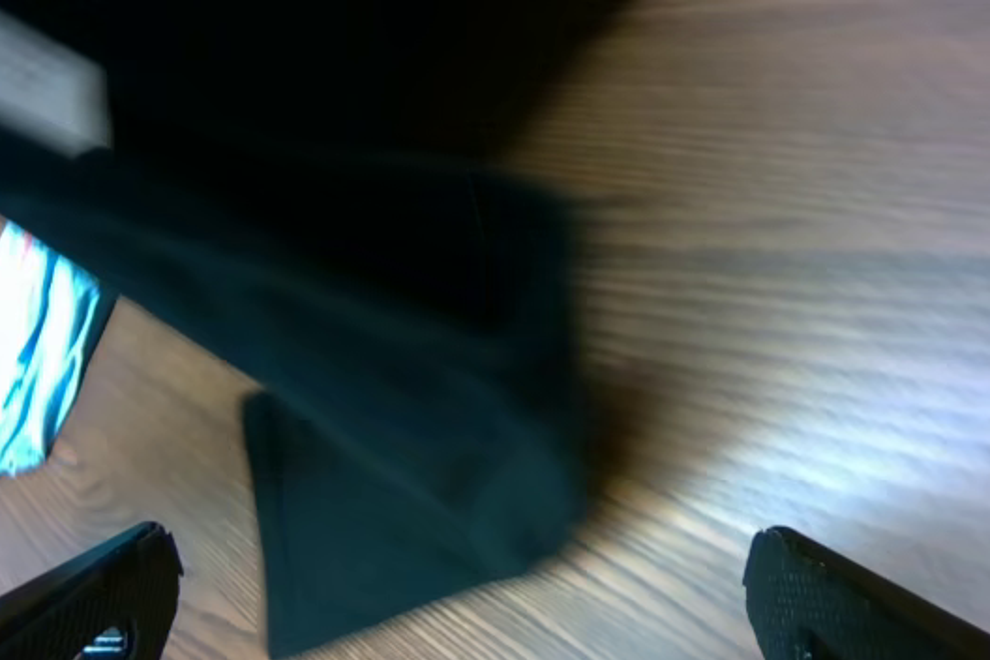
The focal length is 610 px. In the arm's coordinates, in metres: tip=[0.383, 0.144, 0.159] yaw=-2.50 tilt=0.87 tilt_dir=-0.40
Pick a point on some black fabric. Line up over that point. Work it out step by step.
Black fabric: at (426, 503)
Spot straight below the gripper: (686, 537)
Offset right in the picture ≈ -0.117 m
Offset up in the picture ≈ 0.014 m
Picture right, in the arm's axes = (cos(yaw), sin(yaw)) = (cos(-2.50), sin(-2.50)) = (-0.801, -0.598)
Picture up, in the arm's axes = (-sin(yaw), cos(yaw)) = (0.598, -0.801)
Move = offset right × picture right + offset up × picture up = -0.117 × (-0.801, -0.598) + 0.014 × (0.598, -0.801) = (0.102, 0.059) m
New position = tip + move = (0.383, 0.144) + (0.102, 0.059) = (0.485, 0.203) m
Distance to move = √(0.102² + 0.059²) = 0.118 m
Lined up before the move (within 0.02 m)? 0.118 ≥ 0.02, so no
